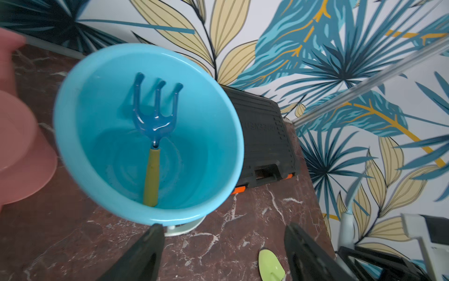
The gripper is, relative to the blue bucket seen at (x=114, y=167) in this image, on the right.
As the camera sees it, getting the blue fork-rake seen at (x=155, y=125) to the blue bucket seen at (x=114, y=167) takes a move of 8.6 centimetres left, 6.9 centimetres down and 2.6 centimetres forward.
